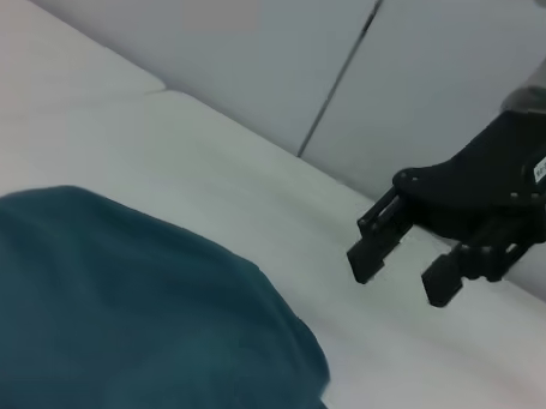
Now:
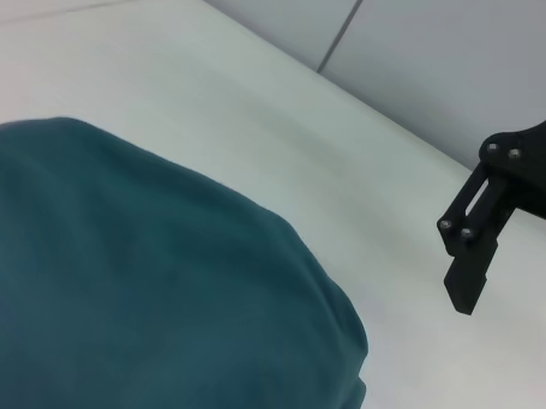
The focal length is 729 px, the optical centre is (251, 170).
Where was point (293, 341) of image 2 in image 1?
[260, 360]
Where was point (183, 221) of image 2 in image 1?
[166, 266]
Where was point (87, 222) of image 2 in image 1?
[84, 266]
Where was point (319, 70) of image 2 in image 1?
[299, 154]
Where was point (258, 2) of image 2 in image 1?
[242, 96]
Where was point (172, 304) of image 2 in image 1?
[155, 328]
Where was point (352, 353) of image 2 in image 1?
[314, 376]
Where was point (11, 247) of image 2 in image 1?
[21, 282]
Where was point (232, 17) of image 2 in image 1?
[218, 110]
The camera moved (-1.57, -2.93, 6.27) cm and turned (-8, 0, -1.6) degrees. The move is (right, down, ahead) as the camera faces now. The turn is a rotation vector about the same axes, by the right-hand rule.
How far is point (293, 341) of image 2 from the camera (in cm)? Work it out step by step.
In image 1: (260, 360)
Lens distortion: small
With the camera's turn undone = (260, 360) rotated by (8, 0, 1.6) degrees = (256, 255)
Parallax in y = 255 - 341 = -86 px
Pixels from centre = 255 - 170 = 85 px
Depth = (focal length * move down - pixels from centre * move ahead) / parallax = (729 * (-2.93) - 85 * 6.27) / (-86) = (-2135.97 - 532.95) / (-86) = -2668.92 / (-86) = 31.0 cm
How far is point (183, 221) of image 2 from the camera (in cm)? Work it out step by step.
In image 1: (166, 266)
Lens distortion: small
With the camera's turn undone = (166, 266) rotated by (8, 0, 1.6) degrees = (165, 161)
Parallax in y = 161 - 221 = -60 px
Pixels from centre = 161 - 170 = -9 px
Depth = (focal length * move down - pixels from centre * move ahead) / parallax = (729 * (-2.93) - (-9) * 6.27) / (-60) = (-2135.97 - (-56.43)) / (-60) = -2079.54 / (-60) = 34.7 cm
